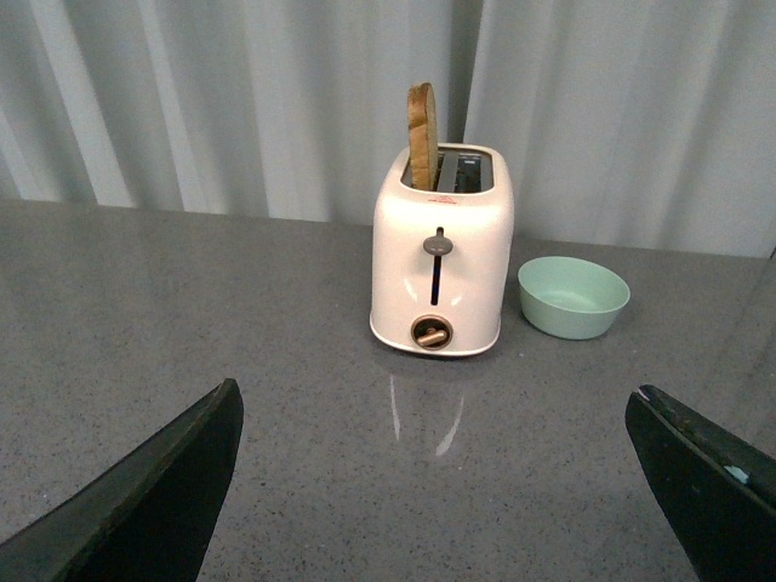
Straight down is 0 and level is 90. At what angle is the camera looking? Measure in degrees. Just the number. 60
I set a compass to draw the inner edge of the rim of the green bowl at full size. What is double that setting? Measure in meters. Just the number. 0.119
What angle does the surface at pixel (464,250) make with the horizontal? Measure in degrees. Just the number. 85
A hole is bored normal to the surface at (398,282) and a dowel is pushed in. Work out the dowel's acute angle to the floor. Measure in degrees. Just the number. 0
